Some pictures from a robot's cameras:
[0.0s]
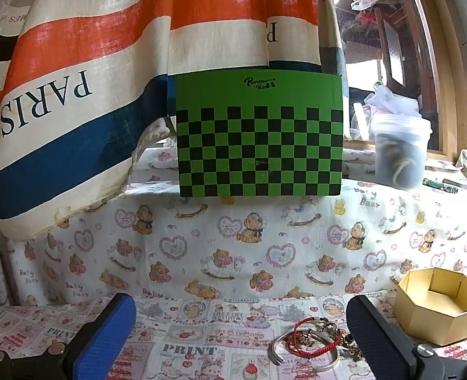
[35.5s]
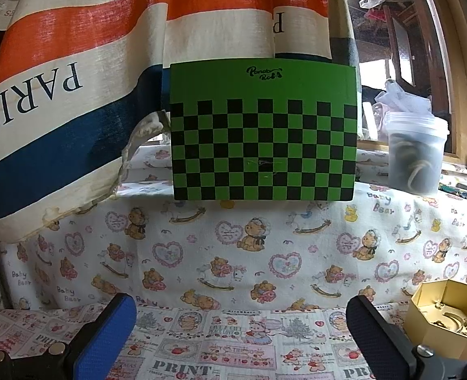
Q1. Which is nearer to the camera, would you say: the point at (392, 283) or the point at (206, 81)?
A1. point at (206, 81)

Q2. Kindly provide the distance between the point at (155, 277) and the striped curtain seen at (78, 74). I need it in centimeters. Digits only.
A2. 25

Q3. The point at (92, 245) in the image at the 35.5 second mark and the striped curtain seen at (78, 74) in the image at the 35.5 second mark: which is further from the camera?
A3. point at (92, 245) in the image at the 35.5 second mark

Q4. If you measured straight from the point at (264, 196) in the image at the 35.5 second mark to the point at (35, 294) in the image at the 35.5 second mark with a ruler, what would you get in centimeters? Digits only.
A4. 40

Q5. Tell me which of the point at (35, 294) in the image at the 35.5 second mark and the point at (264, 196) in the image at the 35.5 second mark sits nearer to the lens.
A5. point at (264, 196) in the image at the 35.5 second mark

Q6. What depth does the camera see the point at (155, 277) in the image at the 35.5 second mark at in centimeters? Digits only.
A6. 27

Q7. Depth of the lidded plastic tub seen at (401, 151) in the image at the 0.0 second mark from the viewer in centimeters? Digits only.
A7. 28

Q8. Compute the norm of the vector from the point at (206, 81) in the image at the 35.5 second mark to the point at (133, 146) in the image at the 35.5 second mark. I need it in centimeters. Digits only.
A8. 9

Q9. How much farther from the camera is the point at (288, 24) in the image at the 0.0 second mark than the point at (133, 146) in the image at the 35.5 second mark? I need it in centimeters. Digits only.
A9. 8

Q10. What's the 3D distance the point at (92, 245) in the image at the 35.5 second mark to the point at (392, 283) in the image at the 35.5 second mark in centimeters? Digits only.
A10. 38

